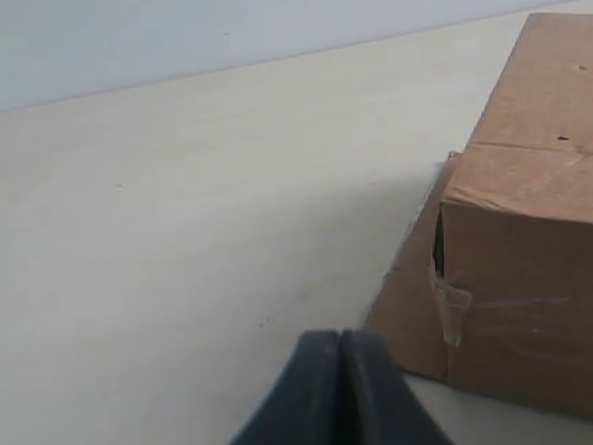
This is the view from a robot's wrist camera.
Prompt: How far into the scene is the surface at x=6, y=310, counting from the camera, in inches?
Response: 17.2 in

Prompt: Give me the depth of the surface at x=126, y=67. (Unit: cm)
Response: 66.5 cm

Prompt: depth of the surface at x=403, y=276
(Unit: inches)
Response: 15.2 in

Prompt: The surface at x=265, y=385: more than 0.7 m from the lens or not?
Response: no

